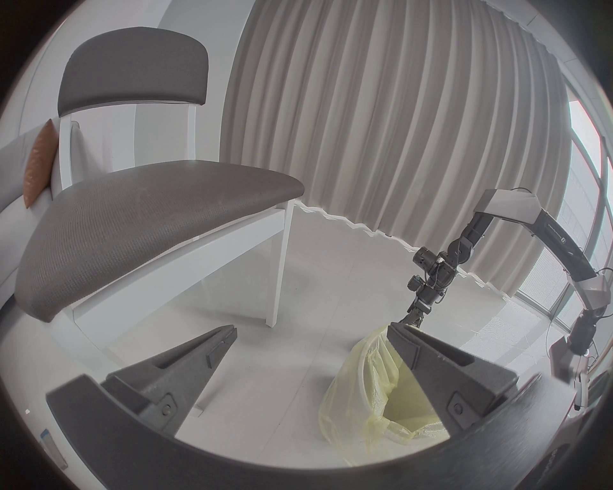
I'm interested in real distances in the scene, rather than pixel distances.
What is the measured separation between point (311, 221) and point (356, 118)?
0.88 metres

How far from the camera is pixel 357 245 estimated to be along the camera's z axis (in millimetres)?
1100

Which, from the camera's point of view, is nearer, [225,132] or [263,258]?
[263,258]

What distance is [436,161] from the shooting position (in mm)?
942

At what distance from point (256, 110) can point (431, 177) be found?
167.3 centimetres

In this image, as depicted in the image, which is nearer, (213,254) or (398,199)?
(213,254)

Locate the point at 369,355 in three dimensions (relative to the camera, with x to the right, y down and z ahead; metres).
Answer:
(0.104, 0.182, 0.235)

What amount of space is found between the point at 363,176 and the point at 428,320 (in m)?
1.06

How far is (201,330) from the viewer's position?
0.42 metres

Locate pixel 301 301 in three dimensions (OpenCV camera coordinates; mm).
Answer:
(-20, 214, 615)

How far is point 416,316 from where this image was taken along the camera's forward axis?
0.40 metres

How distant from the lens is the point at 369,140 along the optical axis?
3.524 ft

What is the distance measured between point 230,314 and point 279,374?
24.9 cm

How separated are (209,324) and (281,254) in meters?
0.36

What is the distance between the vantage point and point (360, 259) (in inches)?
37.52

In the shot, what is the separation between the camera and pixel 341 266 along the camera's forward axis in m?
0.86

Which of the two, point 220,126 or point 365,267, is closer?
point 365,267

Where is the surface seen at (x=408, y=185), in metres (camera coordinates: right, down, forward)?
(0.766, -0.461, 1.091)

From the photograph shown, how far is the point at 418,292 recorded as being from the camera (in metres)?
0.40

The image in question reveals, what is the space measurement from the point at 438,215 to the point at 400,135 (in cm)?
67.1

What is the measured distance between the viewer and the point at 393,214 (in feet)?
4.08

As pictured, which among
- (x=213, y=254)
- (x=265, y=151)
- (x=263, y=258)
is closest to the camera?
(x=213, y=254)

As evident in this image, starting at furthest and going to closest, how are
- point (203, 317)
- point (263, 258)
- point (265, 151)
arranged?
point (265, 151) > point (263, 258) > point (203, 317)
